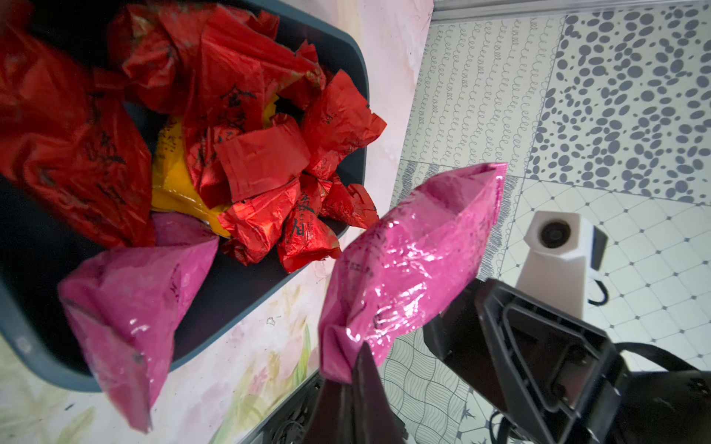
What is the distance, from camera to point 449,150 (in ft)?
2.009

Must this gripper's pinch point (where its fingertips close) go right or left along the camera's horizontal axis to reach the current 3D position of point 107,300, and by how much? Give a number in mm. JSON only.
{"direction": "left", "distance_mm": 77}

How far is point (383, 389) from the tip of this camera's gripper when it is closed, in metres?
0.026

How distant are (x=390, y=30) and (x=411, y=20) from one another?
109 millimetres

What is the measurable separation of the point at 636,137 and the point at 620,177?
2.88 inches

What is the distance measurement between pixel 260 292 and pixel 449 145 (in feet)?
1.887

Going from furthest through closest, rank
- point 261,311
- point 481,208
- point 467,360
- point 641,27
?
point 641,27 → point 261,311 → point 467,360 → point 481,208

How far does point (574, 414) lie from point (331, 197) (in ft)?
0.679

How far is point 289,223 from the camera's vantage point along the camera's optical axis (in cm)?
18.5

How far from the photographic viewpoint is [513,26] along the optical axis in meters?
0.555

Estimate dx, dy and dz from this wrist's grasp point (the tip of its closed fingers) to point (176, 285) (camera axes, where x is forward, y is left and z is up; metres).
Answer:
(0.015, 0.077, 0.022)

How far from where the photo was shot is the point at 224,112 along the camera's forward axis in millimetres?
128

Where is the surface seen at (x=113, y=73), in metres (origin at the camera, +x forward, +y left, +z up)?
(0.100, 0.095, 0.054)

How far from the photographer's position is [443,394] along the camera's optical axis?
2.042 ft

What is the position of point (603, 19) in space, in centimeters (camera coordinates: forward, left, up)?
(48.6, -49.6, 36.1)

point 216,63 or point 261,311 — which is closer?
point 216,63

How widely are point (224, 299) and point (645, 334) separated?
2.275ft

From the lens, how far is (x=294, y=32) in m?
0.161

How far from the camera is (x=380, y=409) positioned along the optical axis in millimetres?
63

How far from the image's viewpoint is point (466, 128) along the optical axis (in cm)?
59.5

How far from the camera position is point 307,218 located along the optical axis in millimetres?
190

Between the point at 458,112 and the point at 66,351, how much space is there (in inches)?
27.16

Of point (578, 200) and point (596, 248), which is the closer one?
point (596, 248)

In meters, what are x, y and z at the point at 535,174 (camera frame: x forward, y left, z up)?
(0.529, -0.393, 0.083)

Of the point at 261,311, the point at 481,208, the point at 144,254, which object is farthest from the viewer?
the point at 261,311

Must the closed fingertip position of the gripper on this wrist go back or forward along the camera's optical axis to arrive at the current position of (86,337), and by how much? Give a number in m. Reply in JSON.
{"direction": "back", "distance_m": 0.017}

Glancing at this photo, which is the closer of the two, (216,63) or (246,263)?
(216,63)
